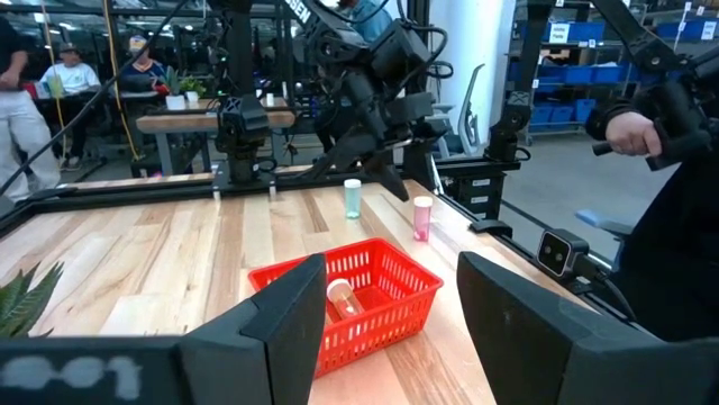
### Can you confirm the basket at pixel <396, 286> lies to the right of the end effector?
yes

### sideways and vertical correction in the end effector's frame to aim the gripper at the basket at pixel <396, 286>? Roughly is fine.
3 cm right / 16 cm down

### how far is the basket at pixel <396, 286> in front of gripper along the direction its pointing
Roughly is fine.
24 cm

